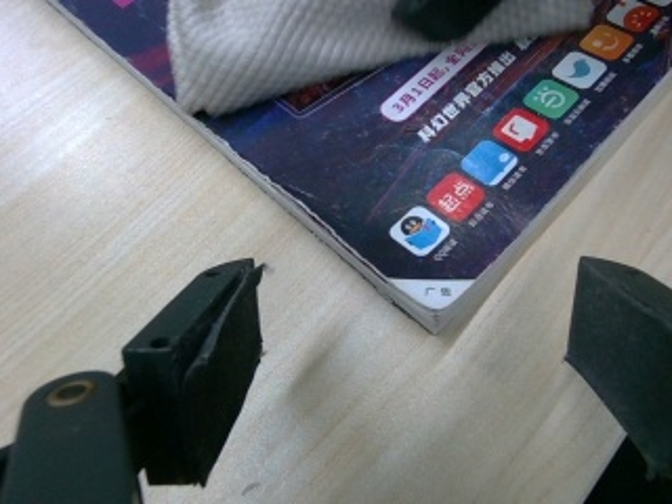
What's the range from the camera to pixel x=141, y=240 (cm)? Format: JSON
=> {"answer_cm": 14.9}
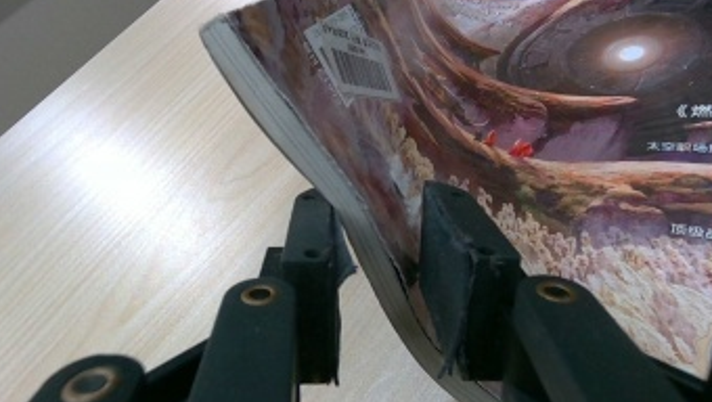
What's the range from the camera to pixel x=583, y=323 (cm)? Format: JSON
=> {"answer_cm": 6.2}
